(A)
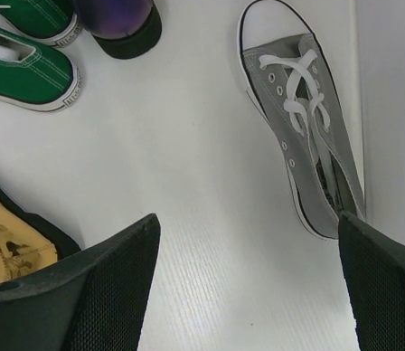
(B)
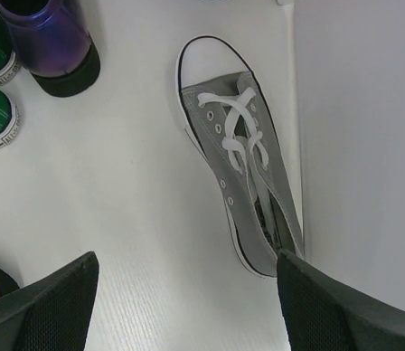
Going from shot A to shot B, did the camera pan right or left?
right
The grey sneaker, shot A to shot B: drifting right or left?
left
